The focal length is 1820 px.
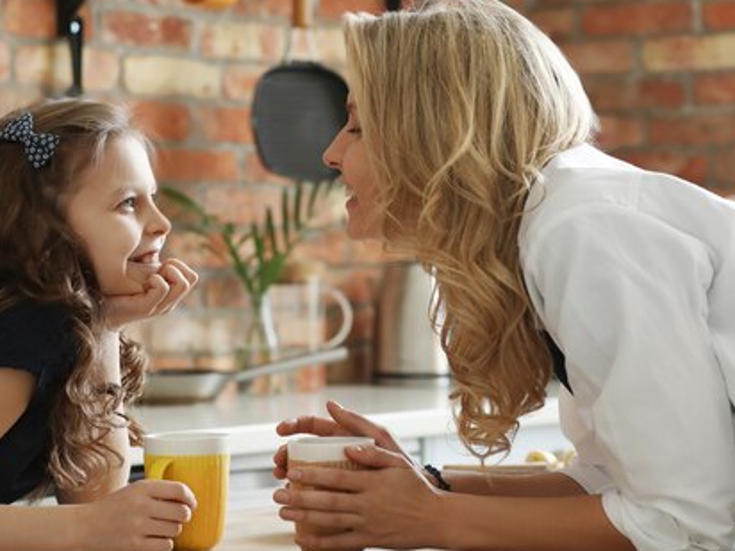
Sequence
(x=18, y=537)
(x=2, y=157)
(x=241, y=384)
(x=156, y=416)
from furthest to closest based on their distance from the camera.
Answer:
(x=241, y=384)
(x=156, y=416)
(x=2, y=157)
(x=18, y=537)

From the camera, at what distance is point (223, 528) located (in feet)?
5.48

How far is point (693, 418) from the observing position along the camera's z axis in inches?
58.6

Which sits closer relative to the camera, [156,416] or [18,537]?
[18,537]

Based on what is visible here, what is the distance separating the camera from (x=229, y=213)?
3591 millimetres

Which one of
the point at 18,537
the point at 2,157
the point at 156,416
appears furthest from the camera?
the point at 156,416

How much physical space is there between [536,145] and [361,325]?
2.28m

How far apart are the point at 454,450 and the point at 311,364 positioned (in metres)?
0.46

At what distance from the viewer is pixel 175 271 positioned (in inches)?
75.7

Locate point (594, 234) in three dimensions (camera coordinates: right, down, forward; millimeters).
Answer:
(187, -34, 1501)

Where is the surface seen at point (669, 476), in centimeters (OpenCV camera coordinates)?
(25, 16, 150)

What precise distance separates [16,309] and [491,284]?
0.49 meters

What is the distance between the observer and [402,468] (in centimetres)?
159

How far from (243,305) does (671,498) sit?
2173 millimetres

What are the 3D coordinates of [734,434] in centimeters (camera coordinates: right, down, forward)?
(31, 13, 153)

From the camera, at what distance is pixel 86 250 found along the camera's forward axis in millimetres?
1891

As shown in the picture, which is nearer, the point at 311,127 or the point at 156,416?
the point at 156,416

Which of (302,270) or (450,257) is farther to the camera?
(302,270)

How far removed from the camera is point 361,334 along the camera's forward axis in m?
3.87

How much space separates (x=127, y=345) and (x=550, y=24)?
7.55 feet

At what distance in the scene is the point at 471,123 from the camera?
62.9 inches

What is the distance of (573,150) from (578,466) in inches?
13.9

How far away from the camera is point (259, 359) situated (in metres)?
3.50
